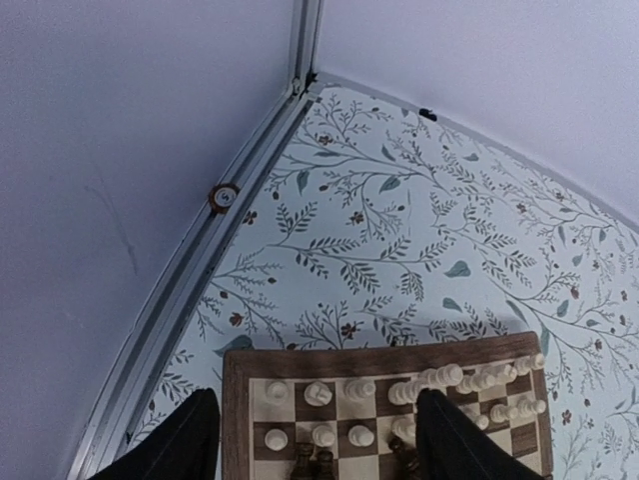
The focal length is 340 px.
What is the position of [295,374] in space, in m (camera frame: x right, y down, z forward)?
(-0.016, 0.104, 0.240)

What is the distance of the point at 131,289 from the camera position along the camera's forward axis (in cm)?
28.2

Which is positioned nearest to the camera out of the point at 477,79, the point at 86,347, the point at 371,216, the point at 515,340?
the point at 86,347

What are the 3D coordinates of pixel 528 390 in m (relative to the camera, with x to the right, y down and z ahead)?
(0.193, 0.142, 0.248)

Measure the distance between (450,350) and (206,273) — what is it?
235mm

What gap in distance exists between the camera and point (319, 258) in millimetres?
315

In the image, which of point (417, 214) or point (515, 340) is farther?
point (417, 214)

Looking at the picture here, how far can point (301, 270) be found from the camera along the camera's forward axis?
12.13 inches

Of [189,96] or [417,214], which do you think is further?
[417,214]

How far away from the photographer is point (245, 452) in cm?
20.7

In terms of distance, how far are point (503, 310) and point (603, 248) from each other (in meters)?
0.233

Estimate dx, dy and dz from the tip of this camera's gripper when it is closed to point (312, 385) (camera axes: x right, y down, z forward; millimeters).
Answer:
(-4, 59, 141)

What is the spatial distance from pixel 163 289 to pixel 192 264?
3.9 centimetres

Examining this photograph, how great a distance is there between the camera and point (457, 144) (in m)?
0.413

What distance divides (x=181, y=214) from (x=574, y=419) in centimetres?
48.1

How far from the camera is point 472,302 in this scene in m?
0.311

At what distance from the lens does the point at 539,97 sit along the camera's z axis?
0.362 meters

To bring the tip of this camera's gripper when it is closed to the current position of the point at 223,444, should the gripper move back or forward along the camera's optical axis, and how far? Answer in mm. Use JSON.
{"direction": "forward", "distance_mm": 114}

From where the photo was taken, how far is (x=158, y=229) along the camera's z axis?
0.301m

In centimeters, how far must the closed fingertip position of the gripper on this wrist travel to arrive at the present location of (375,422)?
16.7

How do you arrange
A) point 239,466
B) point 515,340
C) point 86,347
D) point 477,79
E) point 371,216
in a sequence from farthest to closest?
point 477,79 → point 371,216 → point 515,340 → point 86,347 → point 239,466

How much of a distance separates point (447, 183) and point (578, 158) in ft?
0.814

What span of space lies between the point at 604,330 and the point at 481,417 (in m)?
0.239

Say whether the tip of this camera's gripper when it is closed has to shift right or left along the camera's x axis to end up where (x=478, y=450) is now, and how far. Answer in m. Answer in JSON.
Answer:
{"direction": "right", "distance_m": 0.035}

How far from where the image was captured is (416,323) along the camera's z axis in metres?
0.296

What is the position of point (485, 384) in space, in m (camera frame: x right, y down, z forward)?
(0.141, 0.124, 0.242)

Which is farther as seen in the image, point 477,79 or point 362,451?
point 477,79
